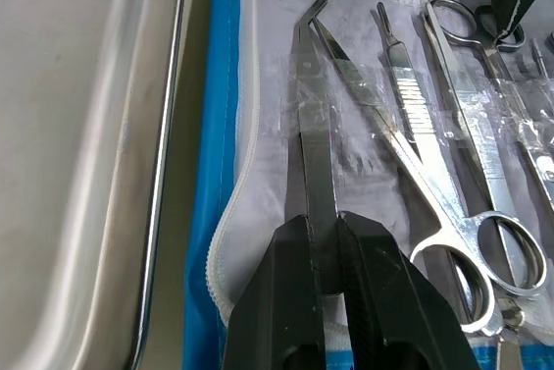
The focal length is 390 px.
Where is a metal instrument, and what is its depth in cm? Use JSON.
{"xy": [458, 236], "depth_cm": 11.6}
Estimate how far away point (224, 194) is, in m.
0.109
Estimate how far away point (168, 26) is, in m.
0.145
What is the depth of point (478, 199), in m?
0.128
